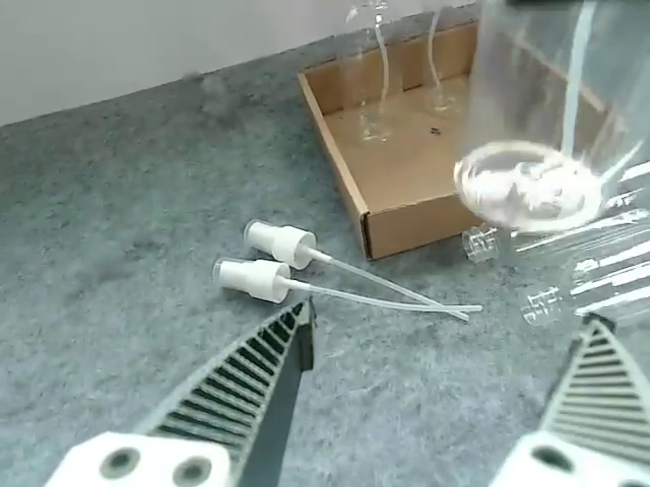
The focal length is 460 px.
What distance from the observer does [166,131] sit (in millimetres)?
381

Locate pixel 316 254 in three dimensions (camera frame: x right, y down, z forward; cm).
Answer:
(-0.5, 0.6, 26.5)

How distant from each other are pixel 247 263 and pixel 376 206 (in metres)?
0.092

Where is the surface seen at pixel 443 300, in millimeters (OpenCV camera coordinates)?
(64, 31, 247)

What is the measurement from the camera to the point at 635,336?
22.0 centimetres

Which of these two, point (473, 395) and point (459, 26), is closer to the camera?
point (473, 395)

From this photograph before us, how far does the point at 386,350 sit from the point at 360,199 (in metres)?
0.080

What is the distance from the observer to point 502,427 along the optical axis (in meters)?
0.205

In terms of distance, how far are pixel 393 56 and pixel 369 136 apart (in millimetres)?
56

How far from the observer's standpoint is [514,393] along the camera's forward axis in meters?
0.213

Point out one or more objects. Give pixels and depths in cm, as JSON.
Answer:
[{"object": "box", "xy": [407, 230], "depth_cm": 25.2}]

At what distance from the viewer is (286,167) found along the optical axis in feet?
1.088

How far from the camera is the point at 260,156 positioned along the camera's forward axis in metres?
0.344

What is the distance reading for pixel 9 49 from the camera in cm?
38.3

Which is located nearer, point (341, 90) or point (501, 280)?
point (501, 280)

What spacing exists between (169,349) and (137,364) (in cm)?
1.8

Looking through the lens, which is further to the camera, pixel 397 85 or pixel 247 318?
pixel 397 85

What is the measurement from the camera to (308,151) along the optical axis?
339 mm
